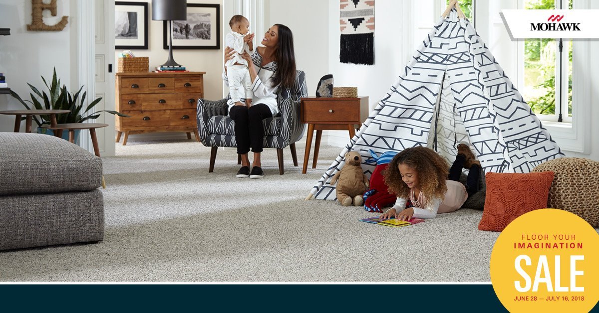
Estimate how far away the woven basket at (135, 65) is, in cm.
730.1
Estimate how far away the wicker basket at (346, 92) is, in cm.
518.4
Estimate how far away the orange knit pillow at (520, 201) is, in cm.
308.8
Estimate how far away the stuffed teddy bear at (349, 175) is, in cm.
376.4
